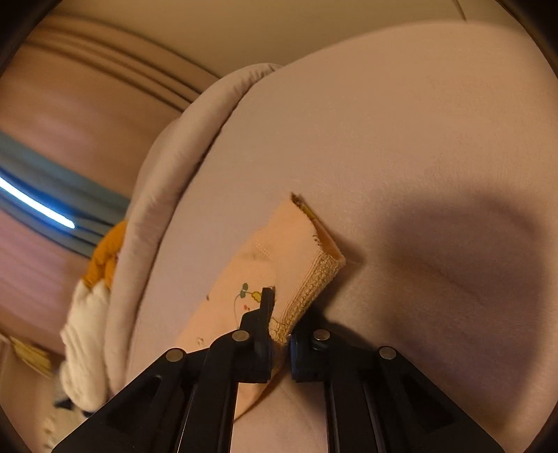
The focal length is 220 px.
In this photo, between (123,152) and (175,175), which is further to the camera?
(123,152)

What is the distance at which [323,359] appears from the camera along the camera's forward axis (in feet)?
0.230

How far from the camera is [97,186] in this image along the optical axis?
0.864 m

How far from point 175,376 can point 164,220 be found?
15.30 inches

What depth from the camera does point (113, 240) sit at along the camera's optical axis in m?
0.525

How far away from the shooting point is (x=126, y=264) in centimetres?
39.5

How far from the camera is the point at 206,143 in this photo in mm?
342

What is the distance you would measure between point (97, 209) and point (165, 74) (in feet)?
2.765

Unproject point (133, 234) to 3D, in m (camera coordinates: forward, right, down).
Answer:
(0.382, -0.309, -0.013)

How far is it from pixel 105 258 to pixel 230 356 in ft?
2.311

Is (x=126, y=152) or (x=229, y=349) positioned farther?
(x=126, y=152)

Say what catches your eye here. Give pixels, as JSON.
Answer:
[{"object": "bed sheet", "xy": [383, 139]}]

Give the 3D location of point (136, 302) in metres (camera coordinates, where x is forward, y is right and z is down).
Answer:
(0.397, -0.323, 0.140)

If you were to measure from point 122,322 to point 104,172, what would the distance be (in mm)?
912

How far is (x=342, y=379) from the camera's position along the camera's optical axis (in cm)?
5.6

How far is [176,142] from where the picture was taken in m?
0.338

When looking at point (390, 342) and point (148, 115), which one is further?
point (148, 115)

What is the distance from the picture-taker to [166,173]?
0.354 m
